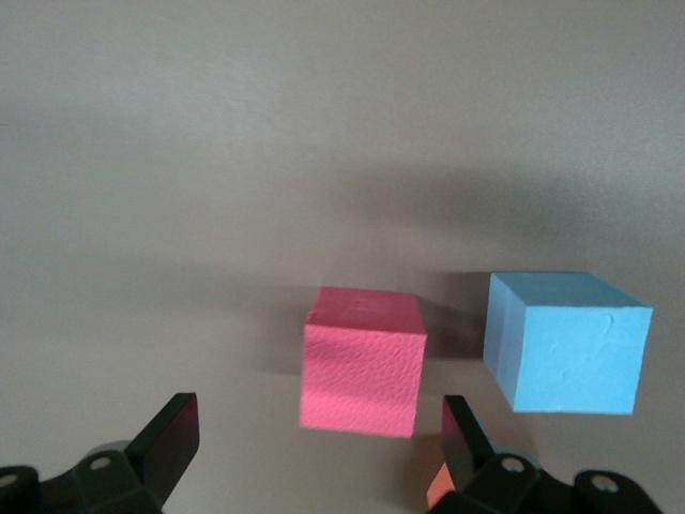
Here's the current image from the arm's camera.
to reach the light blue block do the jaws go right? Write 1 for yes and 0 for no. -> 1
I'm the arm. In my wrist camera, how far is the light blue block above or below where I'm pointing (cm)? -> 1.8 cm up.
What is the remaining forward travel for the fingers to reach the light blue block (cm)? -> 4.3 cm.
